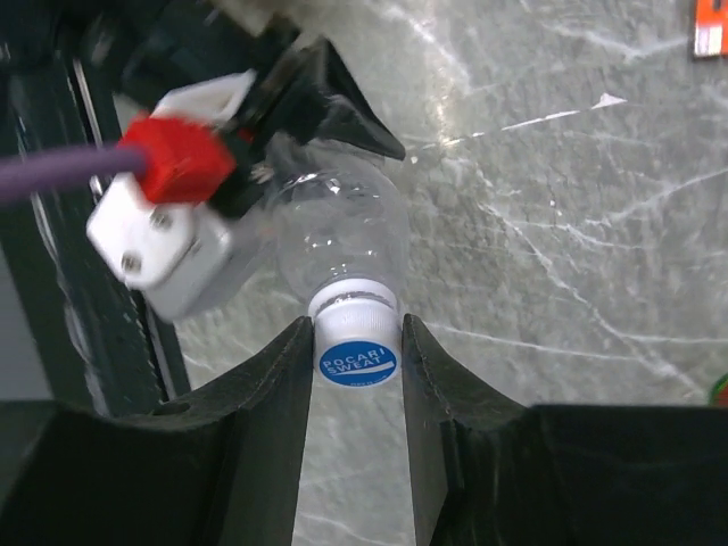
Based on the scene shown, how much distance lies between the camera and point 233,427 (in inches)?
2.66

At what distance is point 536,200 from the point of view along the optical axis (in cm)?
37.6

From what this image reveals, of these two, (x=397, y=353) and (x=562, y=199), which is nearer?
(x=397, y=353)

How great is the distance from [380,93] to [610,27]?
0.19 metres

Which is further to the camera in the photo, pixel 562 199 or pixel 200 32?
pixel 562 199

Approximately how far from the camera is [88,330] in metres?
0.43

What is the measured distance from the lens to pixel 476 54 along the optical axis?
363 mm

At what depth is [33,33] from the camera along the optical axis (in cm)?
39.5

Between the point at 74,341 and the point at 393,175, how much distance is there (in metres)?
0.35

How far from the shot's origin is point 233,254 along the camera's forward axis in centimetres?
12.7

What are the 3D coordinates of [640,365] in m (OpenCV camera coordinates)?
(0.234, 0.083, 0.387)

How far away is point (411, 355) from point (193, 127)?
0.255ft

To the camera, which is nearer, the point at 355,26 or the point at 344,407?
the point at 355,26

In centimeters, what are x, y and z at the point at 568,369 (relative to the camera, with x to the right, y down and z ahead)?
(17.3, 8.7, 39.4)

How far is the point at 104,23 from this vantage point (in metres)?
0.15

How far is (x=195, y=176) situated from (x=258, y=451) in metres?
0.06

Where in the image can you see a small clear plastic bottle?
(341, 228)

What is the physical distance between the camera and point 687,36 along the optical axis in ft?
1.13
